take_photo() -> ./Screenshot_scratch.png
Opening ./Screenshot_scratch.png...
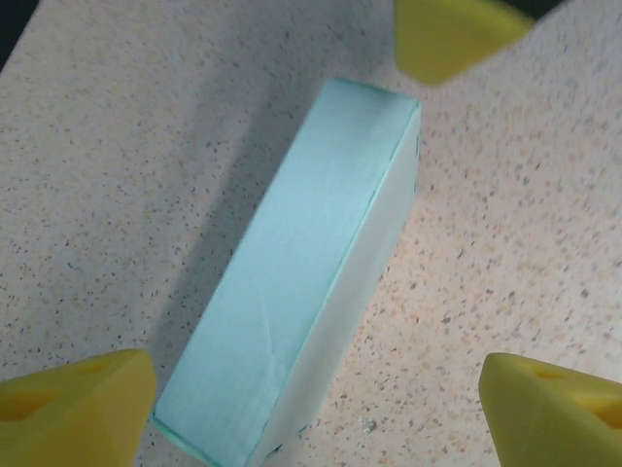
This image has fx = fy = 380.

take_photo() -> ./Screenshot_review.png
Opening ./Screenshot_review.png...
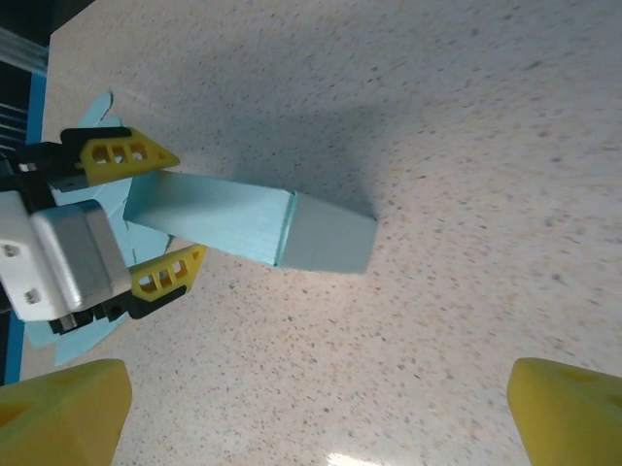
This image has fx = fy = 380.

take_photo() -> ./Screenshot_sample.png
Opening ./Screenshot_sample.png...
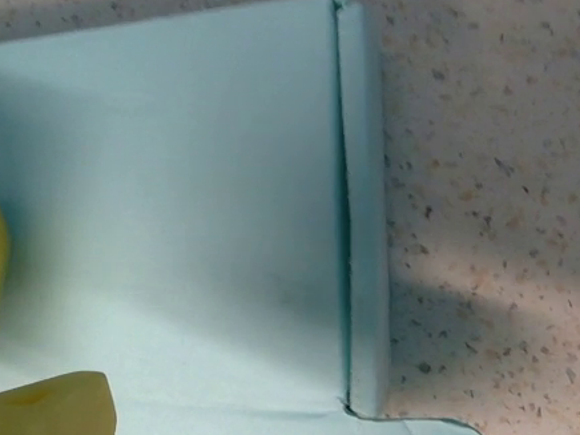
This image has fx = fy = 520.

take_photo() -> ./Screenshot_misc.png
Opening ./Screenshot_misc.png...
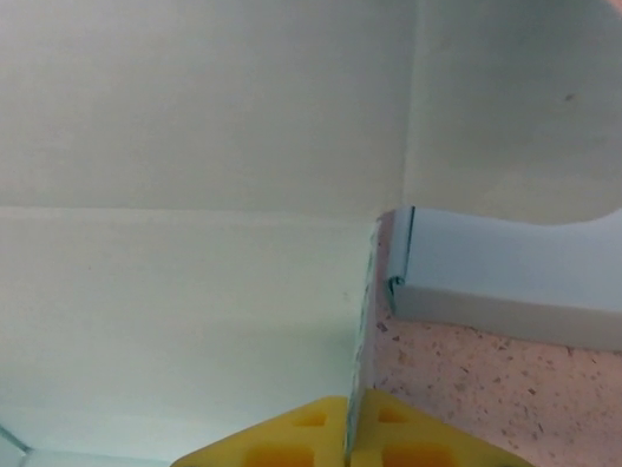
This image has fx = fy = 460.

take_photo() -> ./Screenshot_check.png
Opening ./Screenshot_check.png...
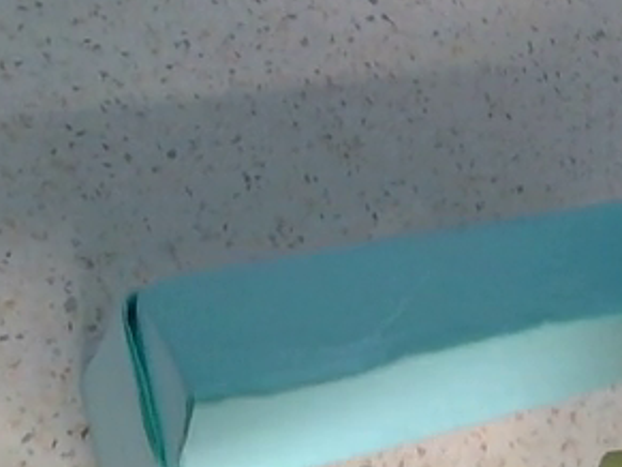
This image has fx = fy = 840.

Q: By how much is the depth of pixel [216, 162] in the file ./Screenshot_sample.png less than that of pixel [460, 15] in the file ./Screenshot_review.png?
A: 12 centimetres
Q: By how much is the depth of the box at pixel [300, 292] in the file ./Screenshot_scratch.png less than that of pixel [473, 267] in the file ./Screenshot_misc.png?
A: 2 centimetres
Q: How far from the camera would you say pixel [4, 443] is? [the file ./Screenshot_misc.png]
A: 18 centimetres
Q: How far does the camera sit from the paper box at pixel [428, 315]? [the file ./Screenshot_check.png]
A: 17 centimetres
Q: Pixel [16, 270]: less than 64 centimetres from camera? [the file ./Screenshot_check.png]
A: yep
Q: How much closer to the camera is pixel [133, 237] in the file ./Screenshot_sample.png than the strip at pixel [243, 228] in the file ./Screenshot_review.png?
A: 6 centimetres
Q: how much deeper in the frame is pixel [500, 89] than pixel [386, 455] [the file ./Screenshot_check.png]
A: 6 centimetres
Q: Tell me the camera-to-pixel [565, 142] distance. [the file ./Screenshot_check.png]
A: 35 centimetres
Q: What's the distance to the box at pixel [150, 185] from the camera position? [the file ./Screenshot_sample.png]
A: 14 centimetres
